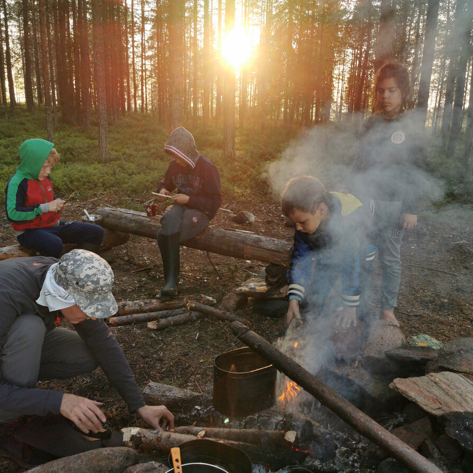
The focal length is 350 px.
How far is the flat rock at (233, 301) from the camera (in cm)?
419.1
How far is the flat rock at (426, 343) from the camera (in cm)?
337.9
